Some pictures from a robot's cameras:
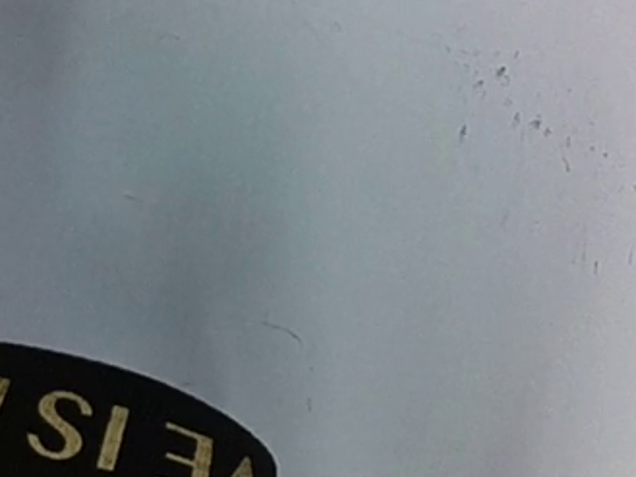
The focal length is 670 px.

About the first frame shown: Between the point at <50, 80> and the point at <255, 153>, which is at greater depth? point at <255, 153>
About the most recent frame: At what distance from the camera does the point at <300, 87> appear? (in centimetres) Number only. 18.9
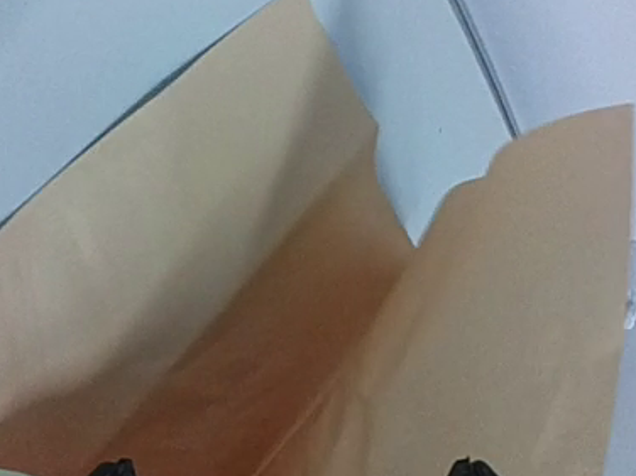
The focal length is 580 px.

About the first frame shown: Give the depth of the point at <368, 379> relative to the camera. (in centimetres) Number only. 20.2
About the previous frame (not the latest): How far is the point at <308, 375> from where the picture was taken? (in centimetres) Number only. 19.0
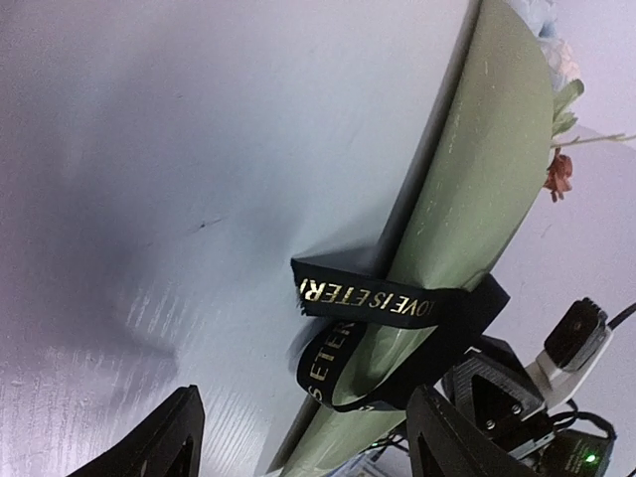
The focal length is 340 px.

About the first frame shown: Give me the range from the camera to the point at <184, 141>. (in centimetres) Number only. 16.9
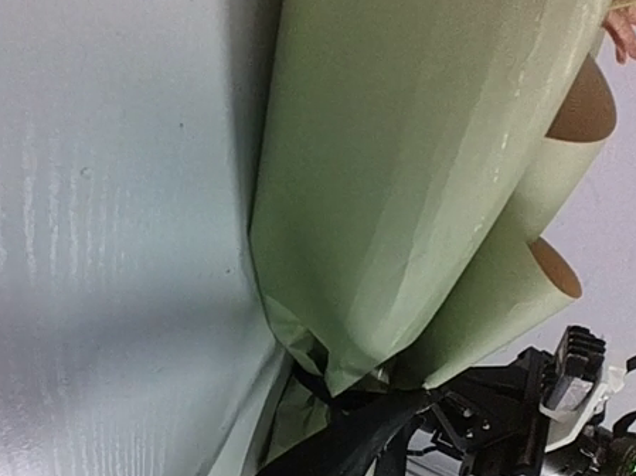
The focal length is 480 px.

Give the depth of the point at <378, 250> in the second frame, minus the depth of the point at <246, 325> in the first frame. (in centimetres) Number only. 25.9
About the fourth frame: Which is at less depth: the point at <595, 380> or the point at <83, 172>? point at <83, 172>
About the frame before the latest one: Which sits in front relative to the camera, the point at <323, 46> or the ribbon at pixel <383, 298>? point at <323, 46>
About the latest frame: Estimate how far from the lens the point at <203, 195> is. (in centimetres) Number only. 10.9
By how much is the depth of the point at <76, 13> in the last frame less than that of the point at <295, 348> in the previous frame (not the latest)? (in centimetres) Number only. 9.6
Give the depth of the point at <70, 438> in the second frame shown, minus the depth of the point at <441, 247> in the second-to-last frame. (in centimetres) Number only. 10.4
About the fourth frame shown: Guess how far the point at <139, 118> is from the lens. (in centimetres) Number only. 8.2
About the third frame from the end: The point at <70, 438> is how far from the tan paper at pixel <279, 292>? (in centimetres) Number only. 16.1
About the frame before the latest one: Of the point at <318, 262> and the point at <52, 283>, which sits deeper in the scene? point at <318, 262>
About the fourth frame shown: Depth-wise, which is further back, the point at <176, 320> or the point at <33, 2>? point at <176, 320>
